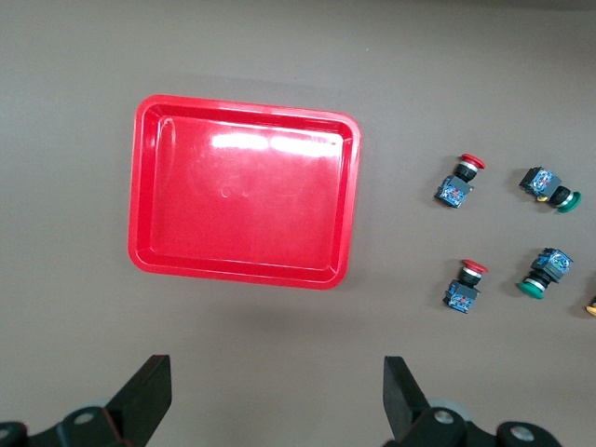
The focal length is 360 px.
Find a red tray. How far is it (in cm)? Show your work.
Pixel: (243, 190)
Edge pixels: (131, 181), (354, 203)
Span in pixels = √((354 − 131)² + (203 − 181)²) = 224 px
True span ≈ 32.9 cm
Depth = focal length × true span / span in pixels = 360 × 32.9 / 224 = 52.9 cm
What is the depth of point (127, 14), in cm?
53.3
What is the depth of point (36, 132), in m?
0.549
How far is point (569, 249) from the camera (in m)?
0.573
